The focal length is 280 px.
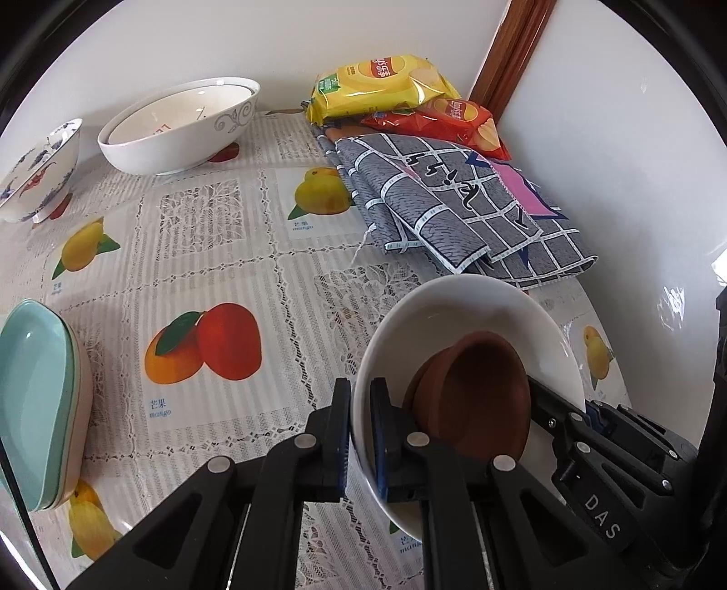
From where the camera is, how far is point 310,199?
9.21 inches

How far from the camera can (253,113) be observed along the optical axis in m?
0.222

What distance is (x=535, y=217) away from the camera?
0.261 meters

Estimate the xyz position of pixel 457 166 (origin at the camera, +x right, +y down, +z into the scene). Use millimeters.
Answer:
(101, -154, 245)

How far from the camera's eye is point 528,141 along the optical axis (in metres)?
0.382

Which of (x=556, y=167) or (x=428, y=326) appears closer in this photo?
(x=428, y=326)

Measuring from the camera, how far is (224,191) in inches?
8.60

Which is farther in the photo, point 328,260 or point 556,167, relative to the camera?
point 556,167

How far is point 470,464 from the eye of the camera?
7.1 cm

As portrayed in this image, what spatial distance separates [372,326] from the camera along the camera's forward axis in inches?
7.51

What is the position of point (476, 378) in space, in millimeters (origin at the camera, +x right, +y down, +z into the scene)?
(55, 29, 121)

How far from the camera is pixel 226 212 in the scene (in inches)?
8.28

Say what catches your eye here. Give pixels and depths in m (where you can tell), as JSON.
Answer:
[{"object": "small painted bowl", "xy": [36, 172]}, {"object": "folded checked cloth", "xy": [454, 213]}, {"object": "large white patterned bowl", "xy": [177, 132], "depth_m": 0.162}]

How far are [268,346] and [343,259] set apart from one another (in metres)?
0.088

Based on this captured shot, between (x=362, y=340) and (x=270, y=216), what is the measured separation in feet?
0.427

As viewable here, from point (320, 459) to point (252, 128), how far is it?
0.383 m

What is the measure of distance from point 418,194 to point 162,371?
21.0cm

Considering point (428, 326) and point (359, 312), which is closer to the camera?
point (428, 326)
